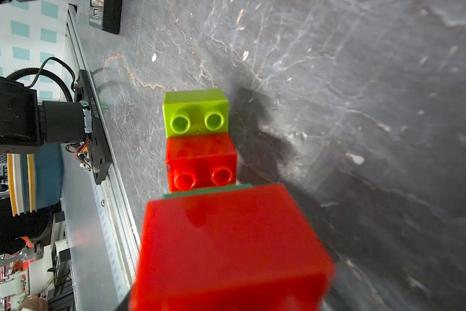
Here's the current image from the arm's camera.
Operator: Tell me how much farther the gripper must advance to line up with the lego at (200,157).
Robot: Approx. 15 mm.
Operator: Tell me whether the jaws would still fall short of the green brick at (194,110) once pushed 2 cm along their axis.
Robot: Yes.
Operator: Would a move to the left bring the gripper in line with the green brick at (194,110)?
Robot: Yes.
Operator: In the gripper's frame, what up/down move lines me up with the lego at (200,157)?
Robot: Up by 42 mm.
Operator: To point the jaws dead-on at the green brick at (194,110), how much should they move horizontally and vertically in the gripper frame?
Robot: Left by 10 mm and up by 57 mm.
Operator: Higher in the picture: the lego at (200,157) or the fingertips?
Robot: The lego at (200,157).
